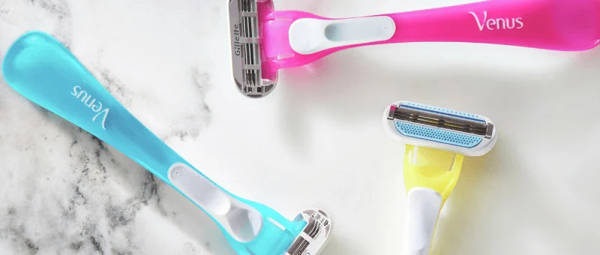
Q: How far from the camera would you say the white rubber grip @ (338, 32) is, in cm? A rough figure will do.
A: 36 cm.
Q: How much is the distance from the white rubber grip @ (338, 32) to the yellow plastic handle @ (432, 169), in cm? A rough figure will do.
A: 6 cm.
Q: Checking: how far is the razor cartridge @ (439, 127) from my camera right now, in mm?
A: 358 mm.
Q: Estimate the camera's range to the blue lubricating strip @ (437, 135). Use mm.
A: 358 mm.
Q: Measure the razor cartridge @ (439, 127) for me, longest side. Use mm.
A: 42 mm.
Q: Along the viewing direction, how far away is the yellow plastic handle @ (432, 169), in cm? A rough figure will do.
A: 36 cm.
